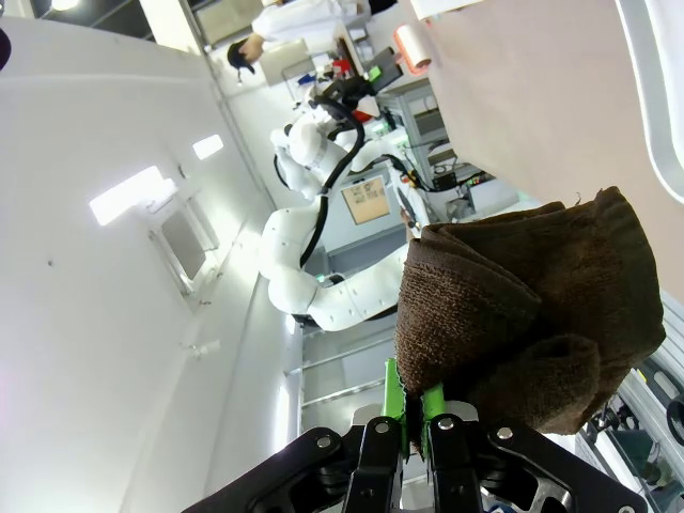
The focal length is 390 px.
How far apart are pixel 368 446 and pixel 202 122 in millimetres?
4878

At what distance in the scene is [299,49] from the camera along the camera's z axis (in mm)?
5208

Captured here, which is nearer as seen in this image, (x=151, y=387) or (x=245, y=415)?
(x=151, y=387)

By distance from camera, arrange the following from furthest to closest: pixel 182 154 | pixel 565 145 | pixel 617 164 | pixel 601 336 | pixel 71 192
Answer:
pixel 182 154
pixel 71 192
pixel 565 145
pixel 617 164
pixel 601 336

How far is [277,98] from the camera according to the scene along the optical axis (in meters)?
5.395

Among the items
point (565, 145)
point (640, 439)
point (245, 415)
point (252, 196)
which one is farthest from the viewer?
point (252, 196)

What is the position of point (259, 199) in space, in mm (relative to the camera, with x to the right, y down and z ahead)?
(-1117, -994, 5482)

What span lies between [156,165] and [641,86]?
10.917 ft

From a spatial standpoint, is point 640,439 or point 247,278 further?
point 247,278

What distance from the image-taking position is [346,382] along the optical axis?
4131mm

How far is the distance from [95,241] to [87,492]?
1.378 metres

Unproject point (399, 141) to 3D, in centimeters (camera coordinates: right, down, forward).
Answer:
(36.9, -75.1, 221.0)

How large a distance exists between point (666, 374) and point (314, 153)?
0.920 m

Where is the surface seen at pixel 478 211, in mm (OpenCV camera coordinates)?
(903, -366, 2365)

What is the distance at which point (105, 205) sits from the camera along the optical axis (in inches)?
84.33

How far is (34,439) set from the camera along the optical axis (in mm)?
1132

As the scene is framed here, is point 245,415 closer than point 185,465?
No

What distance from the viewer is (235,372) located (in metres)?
3.079

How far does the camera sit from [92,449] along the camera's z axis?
142.2 cm

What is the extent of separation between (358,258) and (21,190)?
14.893 feet

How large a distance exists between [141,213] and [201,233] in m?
0.810

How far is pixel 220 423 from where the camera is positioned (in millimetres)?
2555

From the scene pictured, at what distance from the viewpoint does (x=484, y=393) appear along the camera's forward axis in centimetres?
12.3
